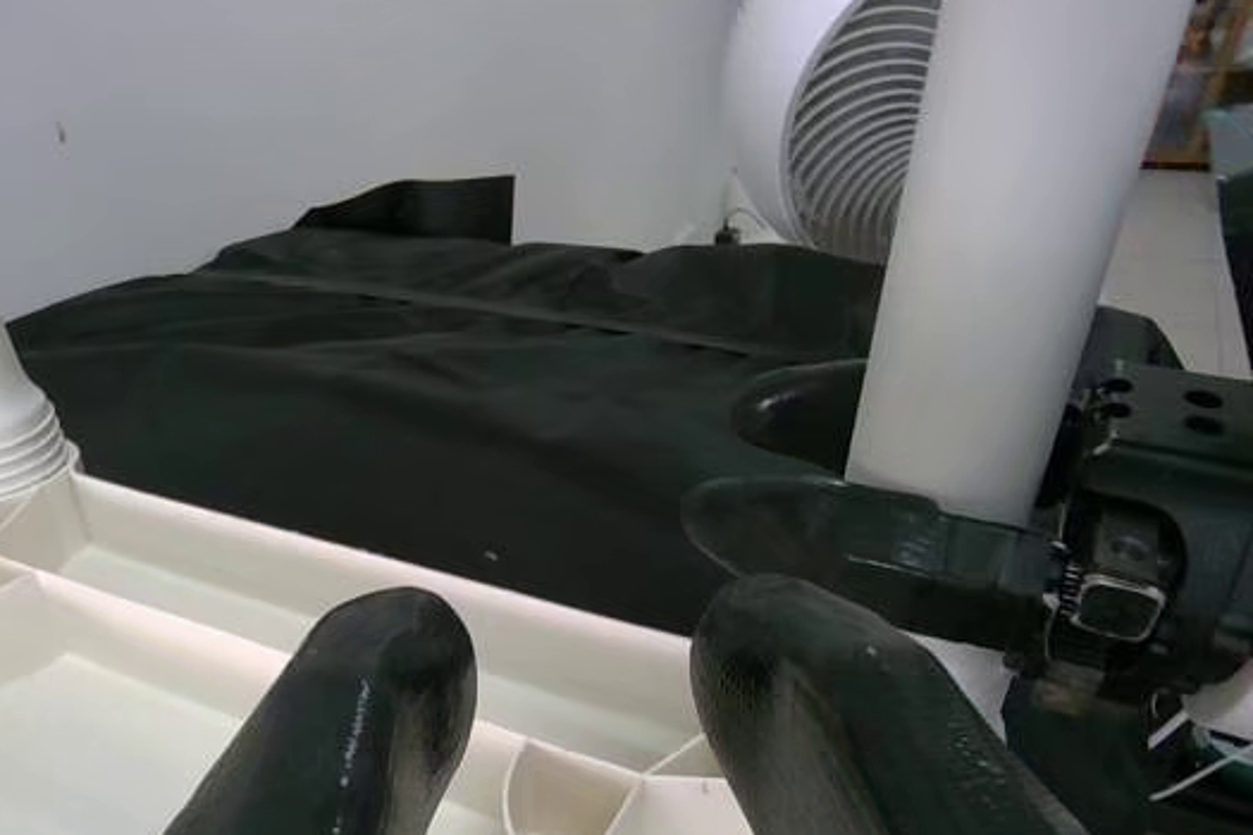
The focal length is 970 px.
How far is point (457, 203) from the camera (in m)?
0.800
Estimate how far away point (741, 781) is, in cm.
9.0
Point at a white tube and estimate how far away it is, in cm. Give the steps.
Location: (1044, 96)
Edge pixels: (904, 198), (1109, 262)
Size in pixels = sqrt((1109 - 904)^2 + (262 - 198)^2) = 215 px
True size ≈ 3.9 cm
Depth = focal length * true size / size in pixels = 970 * 3.9 / 215 = 17.6 cm
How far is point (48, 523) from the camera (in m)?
0.353
